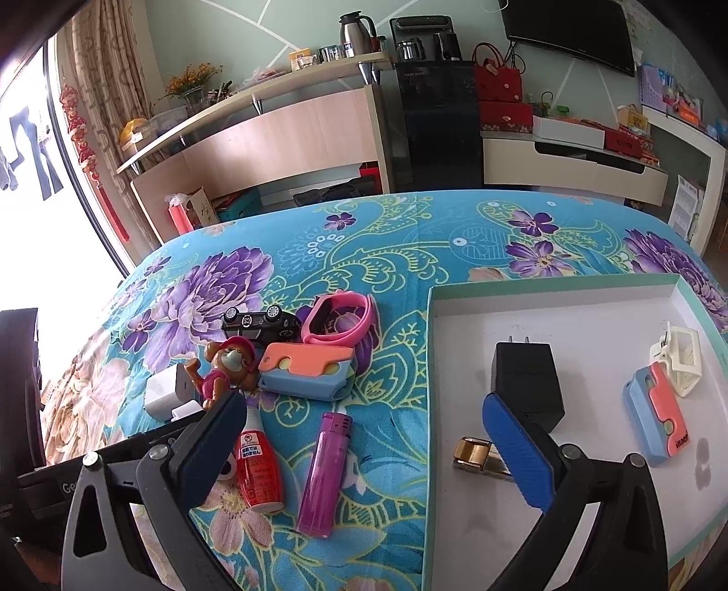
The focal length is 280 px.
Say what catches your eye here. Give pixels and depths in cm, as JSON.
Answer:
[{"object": "white cardboard tray", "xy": [569, 318], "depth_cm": 18.2}, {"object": "black plastic charger", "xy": [528, 382], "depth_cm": 13.1}]

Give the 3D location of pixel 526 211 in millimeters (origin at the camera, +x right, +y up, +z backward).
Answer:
(210, 131, -297)

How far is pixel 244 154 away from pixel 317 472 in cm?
161.0

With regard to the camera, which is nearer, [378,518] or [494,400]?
[494,400]

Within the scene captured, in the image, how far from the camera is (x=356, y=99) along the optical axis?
1022mm

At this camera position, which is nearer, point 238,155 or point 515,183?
point 515,183

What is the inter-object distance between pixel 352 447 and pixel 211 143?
5.622 feet

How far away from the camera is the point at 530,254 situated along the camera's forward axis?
0.809 ft

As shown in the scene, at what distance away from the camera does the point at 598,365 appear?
148mm

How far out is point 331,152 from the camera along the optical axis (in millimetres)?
1246

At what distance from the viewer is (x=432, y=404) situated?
14.8cm

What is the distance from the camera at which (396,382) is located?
187 mm

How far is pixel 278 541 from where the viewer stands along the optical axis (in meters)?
0.117

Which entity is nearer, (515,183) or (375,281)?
(375,281)

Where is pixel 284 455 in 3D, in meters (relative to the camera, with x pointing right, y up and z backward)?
(-0.051, -0.094, -0.160)

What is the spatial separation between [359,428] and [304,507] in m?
0.062

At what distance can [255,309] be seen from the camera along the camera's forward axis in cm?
26.5

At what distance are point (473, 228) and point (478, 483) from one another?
0.854ft
